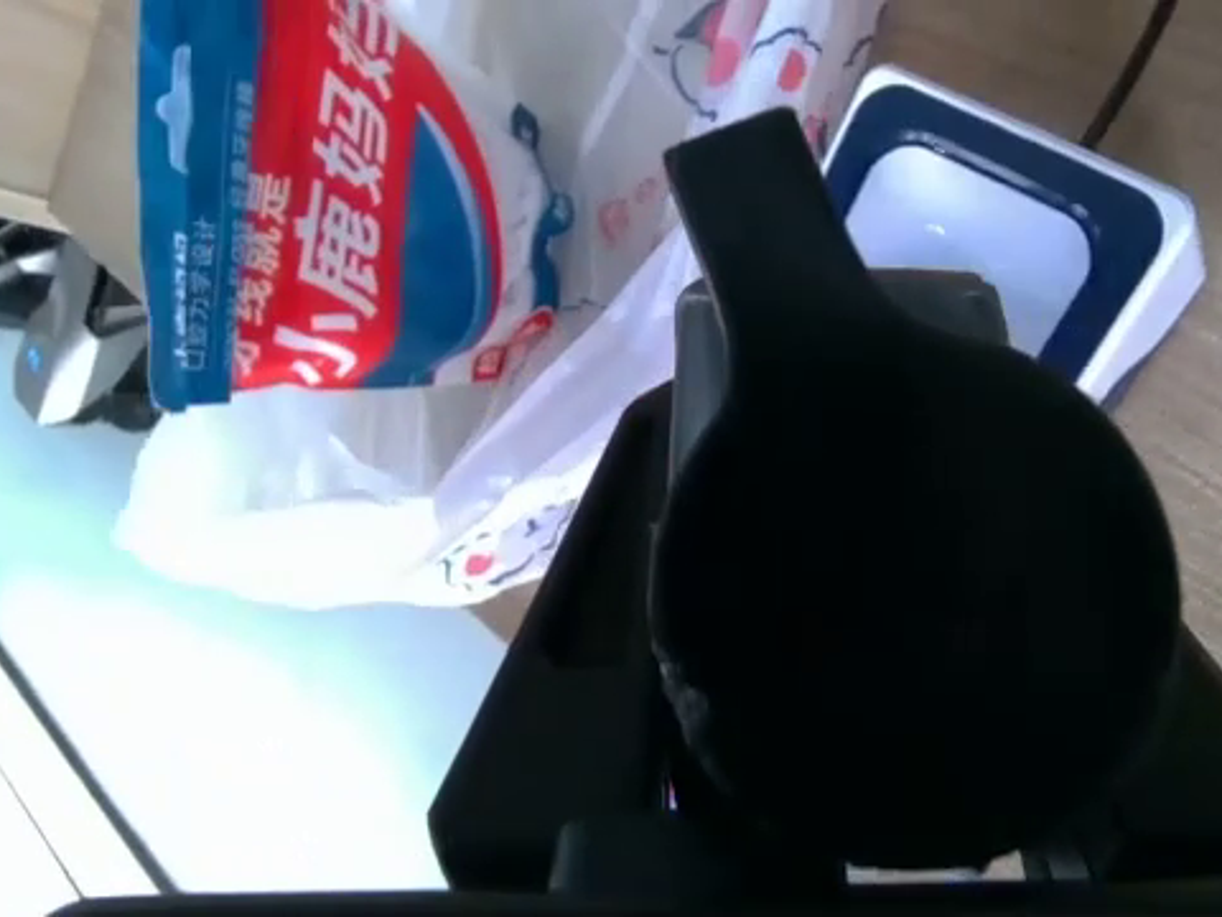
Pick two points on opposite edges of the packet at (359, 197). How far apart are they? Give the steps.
Real span ~ 14.2 cm
Edge pixels: (142, 205), (554, 191)
Span in the image = sqrt((554 - 142)**2 + (205 - 191)**2) = 412 px
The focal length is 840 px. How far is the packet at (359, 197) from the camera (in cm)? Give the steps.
Depth = focal length * real span / span in the image = 840 * 14.2 / 412 = 29.0 cm
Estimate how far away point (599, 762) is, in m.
0.071
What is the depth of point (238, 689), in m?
1.538
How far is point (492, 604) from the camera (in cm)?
34.0
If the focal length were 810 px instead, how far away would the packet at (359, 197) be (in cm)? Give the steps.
Depth = focal length * real span / span in the image = 810 * 14.2 / 412 = 27.9 cm
